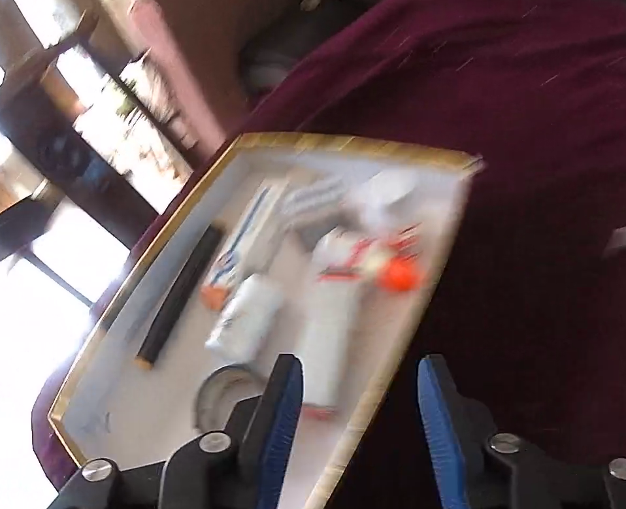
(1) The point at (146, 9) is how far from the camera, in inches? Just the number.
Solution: 40.5
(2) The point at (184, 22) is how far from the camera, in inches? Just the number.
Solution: 43.9
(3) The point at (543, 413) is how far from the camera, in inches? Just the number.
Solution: 7.0
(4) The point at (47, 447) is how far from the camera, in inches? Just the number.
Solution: 11.7
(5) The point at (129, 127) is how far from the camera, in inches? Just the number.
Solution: 68.3
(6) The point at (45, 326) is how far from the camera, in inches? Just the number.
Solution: 68.1
